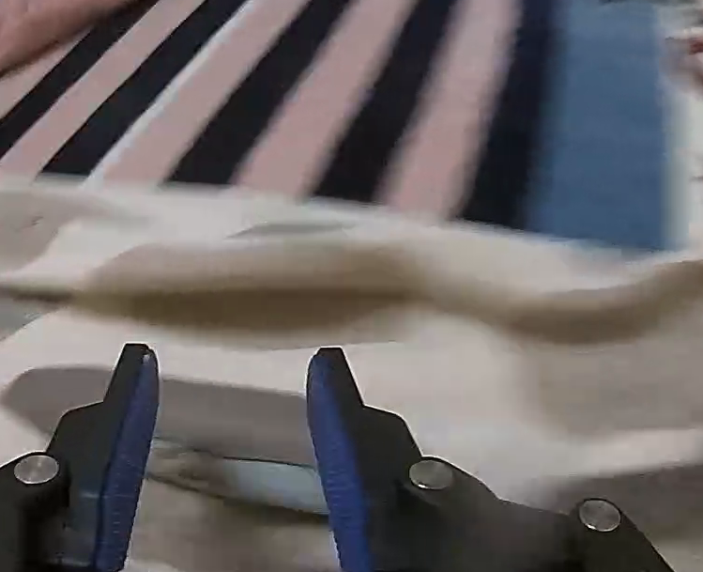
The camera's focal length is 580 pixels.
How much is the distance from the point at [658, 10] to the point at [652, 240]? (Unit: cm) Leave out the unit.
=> 18.7
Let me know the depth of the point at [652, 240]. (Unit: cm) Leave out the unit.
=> 21.7
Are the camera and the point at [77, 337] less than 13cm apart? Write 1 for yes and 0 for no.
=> 0
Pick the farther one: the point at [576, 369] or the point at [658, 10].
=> point at [658, 10]
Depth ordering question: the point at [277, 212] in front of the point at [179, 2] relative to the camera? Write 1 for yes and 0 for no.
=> 1
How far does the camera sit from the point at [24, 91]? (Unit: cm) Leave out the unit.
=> 30.6
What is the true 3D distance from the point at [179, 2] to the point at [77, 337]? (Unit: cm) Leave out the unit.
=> 27.6
